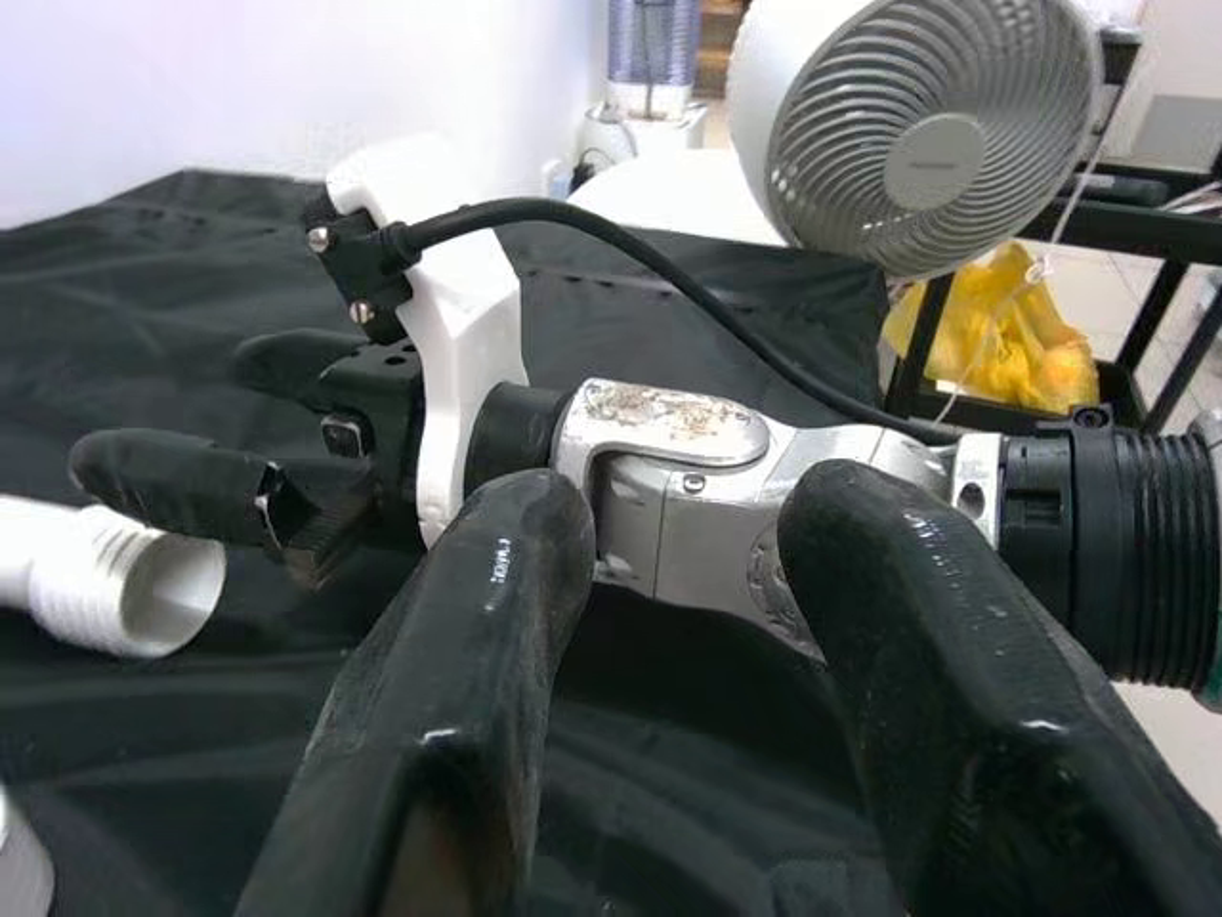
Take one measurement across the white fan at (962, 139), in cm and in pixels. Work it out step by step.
Actual size ≈ 24.0 cm
Edges: (734, 139), (1089, 139)
Apparent size = 1089 − 734 = 355 px
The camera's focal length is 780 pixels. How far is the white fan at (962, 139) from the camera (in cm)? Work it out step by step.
Depth = focal length × actual size ÷ apparent size = 780 × 24.0 ÷ 355 = 52.7 cm
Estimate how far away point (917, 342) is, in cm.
93.5
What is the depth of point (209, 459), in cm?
20.2
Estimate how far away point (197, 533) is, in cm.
21.0
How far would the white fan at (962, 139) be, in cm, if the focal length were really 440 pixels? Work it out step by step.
Depth = focal length × actual size ÷ apparent size = 440 × 24.0 ÷ 355 = 29.7 cm
